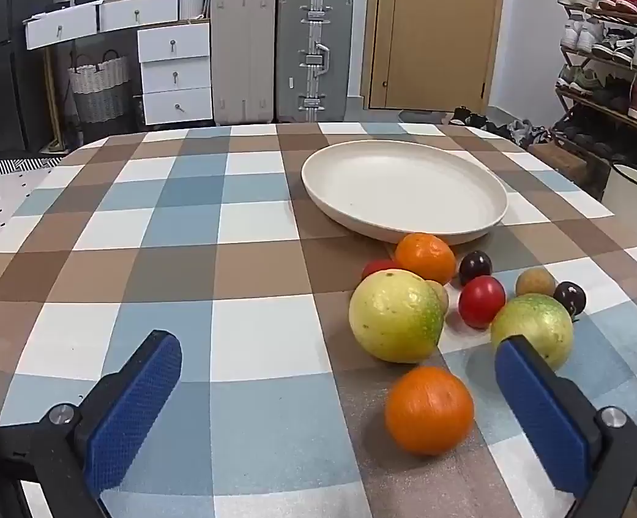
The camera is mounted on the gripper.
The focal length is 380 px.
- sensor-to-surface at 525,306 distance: 23.7 cm
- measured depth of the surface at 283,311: 31.7 cm
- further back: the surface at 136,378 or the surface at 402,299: the surface at 402,299
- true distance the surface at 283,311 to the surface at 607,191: 179.3 cm
